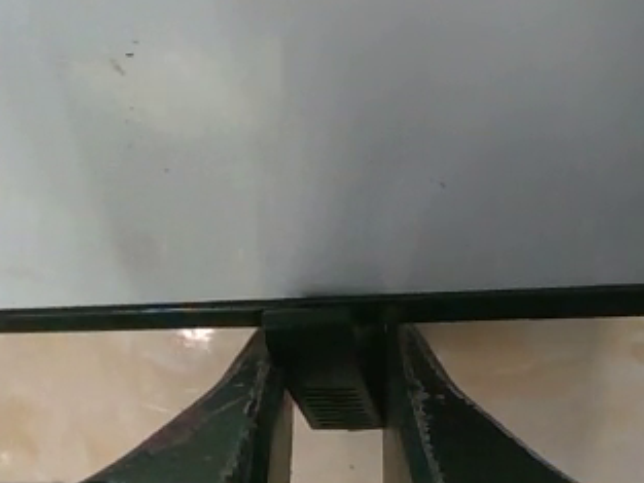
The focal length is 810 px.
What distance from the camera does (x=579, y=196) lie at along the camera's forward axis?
0.100m

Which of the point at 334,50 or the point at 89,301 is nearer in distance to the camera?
the point at 334,50

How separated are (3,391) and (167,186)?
0.352ft

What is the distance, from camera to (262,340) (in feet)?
0.409

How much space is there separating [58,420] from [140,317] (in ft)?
0.249

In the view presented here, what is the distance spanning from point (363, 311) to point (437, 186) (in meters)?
0.023

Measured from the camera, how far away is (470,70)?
9.6 centimetres

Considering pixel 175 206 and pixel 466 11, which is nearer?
pixel 466 11

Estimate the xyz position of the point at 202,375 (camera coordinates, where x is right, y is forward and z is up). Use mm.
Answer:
(-25, 171, -28)

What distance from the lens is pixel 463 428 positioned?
0.095 m

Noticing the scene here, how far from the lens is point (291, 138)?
0.104 m

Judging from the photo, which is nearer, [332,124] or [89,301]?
[332,124]

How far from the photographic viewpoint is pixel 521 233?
104 mm

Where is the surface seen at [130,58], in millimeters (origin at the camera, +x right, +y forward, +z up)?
(-24, 103, 23)

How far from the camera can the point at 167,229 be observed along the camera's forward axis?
0.116 metres

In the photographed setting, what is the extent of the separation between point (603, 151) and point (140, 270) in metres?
0.068

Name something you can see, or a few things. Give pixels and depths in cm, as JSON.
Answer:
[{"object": "small black clip", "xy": [326, 373], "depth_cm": 12.0}]

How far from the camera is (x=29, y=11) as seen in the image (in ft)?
0.339
